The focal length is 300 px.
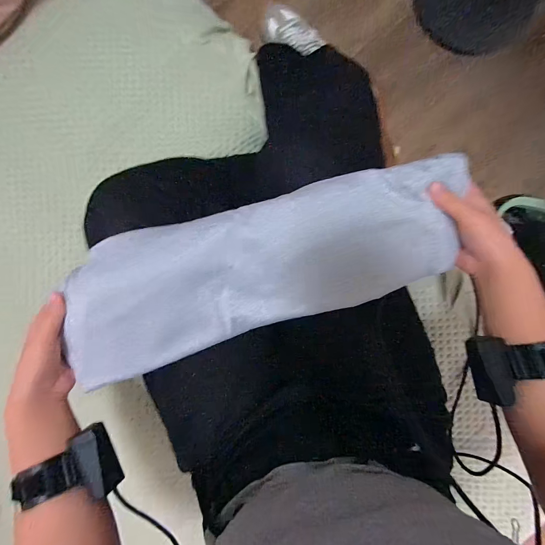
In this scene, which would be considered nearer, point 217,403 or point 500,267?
point 500,267

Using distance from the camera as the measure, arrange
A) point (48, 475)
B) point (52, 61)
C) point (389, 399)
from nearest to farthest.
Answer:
1. point (48, 475)
2. point (389, 399)
3. point (52, 61)

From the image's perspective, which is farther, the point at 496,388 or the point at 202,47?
the point at 202,47

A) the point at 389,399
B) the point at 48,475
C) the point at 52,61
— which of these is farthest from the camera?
the point at 52,61

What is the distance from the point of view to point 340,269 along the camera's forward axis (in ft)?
1.10

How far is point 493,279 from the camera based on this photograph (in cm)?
32.9

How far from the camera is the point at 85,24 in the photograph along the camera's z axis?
1.522ft

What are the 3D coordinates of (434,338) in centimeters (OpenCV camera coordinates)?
(26.6, 10.9, 48.5)

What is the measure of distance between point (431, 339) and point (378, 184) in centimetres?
30.3

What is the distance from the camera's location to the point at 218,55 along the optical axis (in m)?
0.48

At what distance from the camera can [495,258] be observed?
0.32 m

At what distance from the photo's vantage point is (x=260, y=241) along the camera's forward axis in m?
0.33

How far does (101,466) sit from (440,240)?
444 millimetres

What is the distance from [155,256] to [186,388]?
180 millimetres

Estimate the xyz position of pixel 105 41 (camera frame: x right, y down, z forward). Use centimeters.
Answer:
(-26.5, -36.7, 46.9)

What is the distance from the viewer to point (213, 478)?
1.113 ft

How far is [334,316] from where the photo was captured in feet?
1.37

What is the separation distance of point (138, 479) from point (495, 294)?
1.887 feet

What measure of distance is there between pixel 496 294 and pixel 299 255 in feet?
0.73

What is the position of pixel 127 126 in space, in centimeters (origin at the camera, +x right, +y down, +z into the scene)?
(-23.4, -23.5, 47.5)

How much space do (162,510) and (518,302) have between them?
0.59m

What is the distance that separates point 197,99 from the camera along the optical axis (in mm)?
481

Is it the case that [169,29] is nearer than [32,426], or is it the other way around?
[32,426]
